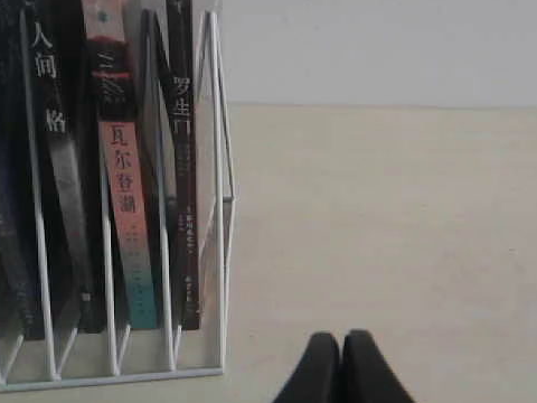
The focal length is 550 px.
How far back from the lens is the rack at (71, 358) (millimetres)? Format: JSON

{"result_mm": 343}

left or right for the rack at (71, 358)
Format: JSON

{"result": "left"}

